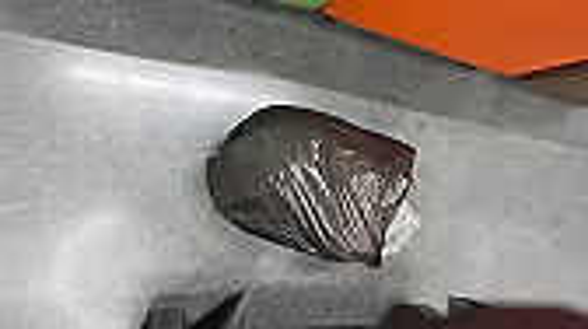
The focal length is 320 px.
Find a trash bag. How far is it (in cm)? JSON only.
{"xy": [292, 187], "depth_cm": 48.5}
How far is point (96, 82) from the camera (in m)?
0.576
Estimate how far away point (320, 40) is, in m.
0.749
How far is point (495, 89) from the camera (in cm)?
101.2
